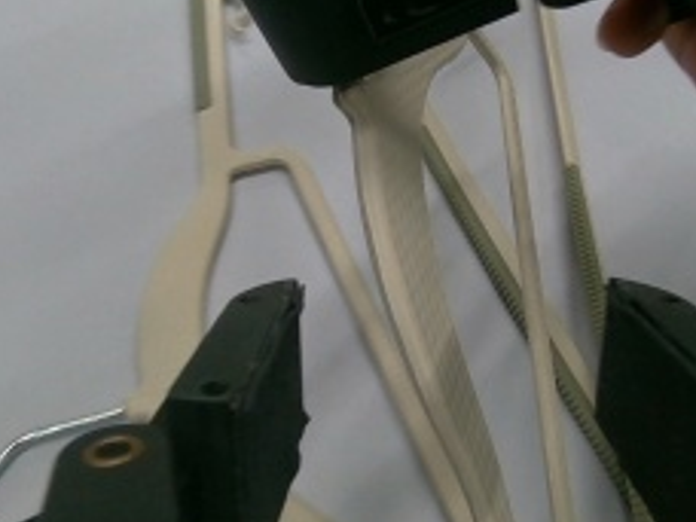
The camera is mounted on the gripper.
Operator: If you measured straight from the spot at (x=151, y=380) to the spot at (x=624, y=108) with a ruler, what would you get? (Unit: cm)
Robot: around 21.4 centimetres
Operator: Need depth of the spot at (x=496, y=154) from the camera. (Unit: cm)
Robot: around 25.0 centimetres
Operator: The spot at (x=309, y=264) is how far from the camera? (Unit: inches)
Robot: around 8.4 inches
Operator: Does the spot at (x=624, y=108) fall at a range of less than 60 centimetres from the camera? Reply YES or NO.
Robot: YES
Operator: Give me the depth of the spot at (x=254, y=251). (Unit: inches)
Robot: around 8.4 inches
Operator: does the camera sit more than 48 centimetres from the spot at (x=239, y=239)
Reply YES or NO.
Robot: NO
